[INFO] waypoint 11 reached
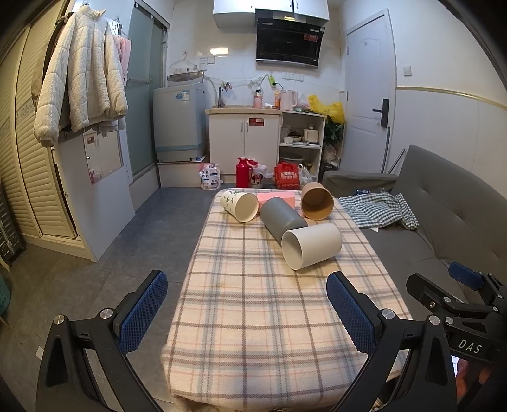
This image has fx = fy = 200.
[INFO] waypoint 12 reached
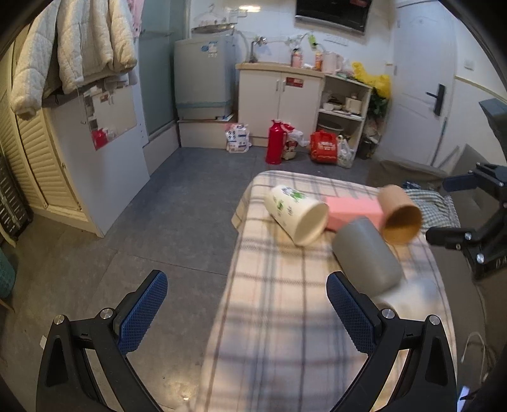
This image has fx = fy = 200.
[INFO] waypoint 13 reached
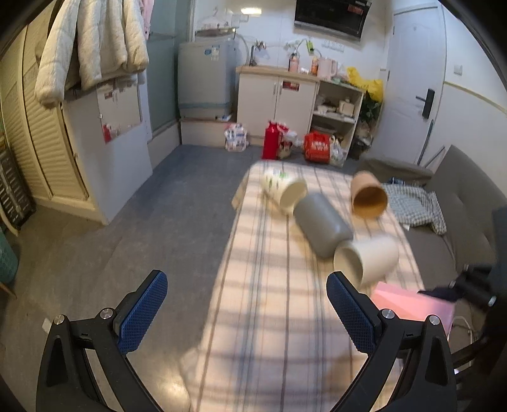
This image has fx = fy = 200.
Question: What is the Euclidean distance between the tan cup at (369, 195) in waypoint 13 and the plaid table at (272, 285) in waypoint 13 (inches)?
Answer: 13.7

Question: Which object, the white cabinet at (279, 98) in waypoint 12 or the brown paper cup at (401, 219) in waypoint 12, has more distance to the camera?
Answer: white cabinet

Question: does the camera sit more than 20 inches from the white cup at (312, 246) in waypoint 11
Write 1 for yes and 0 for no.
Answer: 0

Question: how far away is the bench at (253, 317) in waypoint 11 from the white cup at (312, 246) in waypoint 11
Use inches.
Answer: 5.8

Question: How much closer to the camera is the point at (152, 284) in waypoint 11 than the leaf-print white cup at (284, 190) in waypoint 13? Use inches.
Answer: 10.0

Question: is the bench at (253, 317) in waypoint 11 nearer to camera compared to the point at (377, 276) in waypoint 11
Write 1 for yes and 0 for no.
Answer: 1

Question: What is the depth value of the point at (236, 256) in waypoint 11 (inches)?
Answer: 14.5

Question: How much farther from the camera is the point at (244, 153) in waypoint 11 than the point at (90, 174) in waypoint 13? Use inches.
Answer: 44.9

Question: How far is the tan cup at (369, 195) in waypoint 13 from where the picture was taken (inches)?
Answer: 16.5

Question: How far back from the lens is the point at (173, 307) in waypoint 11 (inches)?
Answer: 30.6

